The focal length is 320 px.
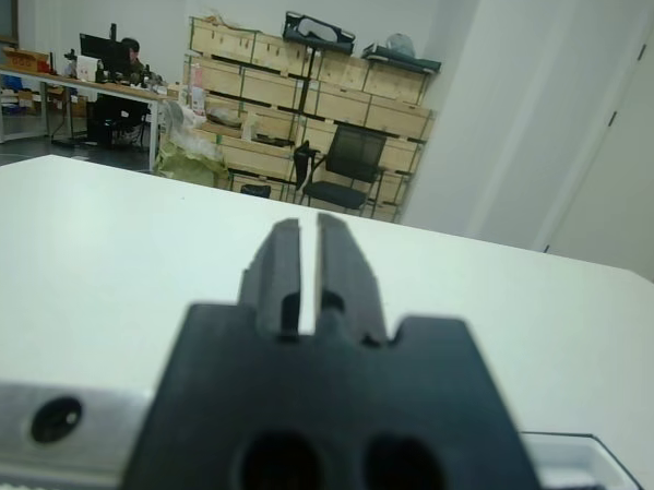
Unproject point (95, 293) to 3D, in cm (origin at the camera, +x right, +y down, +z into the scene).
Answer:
(-22.5, 4.7, 29.9)

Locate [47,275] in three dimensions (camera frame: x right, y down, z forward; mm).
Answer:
(-279, 30, 304)

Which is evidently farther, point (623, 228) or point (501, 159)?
point (501, 159)

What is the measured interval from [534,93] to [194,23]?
109.55 inches

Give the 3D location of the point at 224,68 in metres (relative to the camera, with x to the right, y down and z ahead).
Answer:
(-0.929, -1.602, 2.889)

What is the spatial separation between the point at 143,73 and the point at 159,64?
9.61 inches

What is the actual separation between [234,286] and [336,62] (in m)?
3.000

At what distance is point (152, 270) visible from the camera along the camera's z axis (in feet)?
1.158

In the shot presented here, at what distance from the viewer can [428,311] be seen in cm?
41.0

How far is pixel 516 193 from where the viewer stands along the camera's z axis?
2.530 m

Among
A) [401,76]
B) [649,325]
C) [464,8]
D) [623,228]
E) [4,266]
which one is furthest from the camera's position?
[401,76]

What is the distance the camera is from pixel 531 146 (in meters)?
2.418

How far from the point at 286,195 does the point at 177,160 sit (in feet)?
3.035

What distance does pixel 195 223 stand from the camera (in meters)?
0.492

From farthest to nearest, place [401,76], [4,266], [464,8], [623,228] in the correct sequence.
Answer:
[401,76]
[464,8]
[623,228]
[4,266]

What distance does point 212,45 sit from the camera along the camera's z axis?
2839mm

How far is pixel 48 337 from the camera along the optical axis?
239 mm

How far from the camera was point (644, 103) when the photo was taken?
78.94 inches

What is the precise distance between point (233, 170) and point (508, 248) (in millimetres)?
2540

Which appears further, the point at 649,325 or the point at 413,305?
the point at 649,325

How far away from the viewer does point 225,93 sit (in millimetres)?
2954

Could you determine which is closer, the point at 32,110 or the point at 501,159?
the point at 501,159

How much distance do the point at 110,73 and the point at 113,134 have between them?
0.627m
